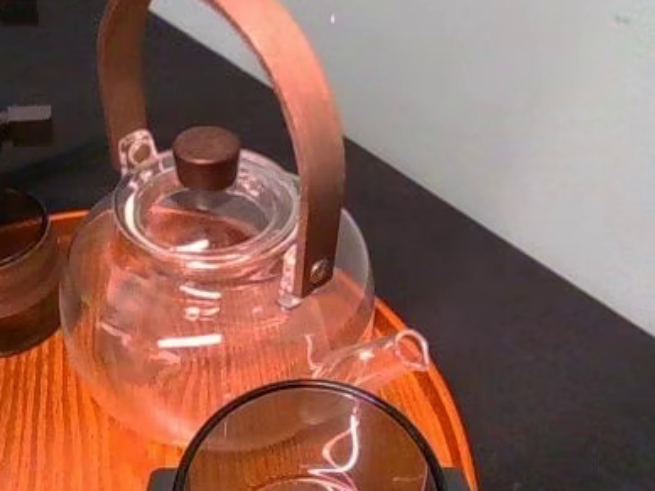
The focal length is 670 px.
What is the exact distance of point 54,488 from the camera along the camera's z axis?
267 mm

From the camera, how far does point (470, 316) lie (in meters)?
0.371

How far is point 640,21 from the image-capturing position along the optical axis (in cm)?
32.7

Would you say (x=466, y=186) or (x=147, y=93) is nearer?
(x=466, y=186)

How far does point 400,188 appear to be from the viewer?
0.467 metres

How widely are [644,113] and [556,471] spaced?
0.179 meters

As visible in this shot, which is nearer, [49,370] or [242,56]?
[49,370]

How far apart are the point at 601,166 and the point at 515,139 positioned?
0.054 meters

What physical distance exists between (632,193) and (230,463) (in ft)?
0.890

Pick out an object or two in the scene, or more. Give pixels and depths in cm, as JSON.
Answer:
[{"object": "round wooden tray", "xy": [43, 451], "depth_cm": 28.1}]

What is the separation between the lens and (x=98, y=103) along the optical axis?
542 mm

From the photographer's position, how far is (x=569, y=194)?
389mm

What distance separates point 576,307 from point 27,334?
0.296 meters

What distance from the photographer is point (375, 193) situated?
46.2 centimetres

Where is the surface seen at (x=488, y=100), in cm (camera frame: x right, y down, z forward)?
(9.5, -8.6, 40.8)

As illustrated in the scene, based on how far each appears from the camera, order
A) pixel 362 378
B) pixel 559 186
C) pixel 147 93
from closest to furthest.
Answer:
pixel 362 378 < pixel 559 186 < pixel 147 93

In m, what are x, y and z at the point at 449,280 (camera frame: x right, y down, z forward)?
(0.071, 0.021, 0.394)

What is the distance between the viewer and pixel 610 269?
385 mm
